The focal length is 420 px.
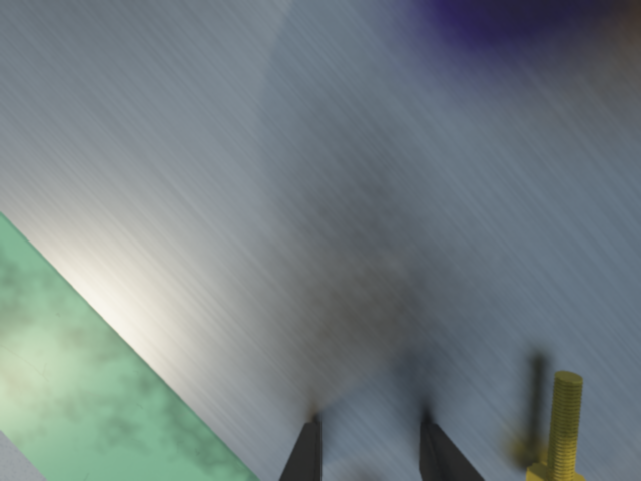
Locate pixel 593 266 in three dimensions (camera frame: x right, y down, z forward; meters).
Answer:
(0.066, 0.006, 0.101)

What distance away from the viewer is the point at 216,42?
9.7cm

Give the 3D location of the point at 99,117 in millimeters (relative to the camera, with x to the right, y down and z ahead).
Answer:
(-54, -30, 101)

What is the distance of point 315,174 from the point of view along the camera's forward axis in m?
0.101

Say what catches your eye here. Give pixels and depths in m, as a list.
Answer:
- bolt (561,431): 0.097 m

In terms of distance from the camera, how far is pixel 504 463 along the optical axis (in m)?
0.109

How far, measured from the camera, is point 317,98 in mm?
98

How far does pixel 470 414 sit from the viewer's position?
0.108 meters

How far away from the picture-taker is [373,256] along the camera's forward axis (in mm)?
103

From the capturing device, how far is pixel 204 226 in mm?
104

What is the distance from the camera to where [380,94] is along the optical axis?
0.319ft

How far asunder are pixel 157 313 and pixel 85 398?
34 mm
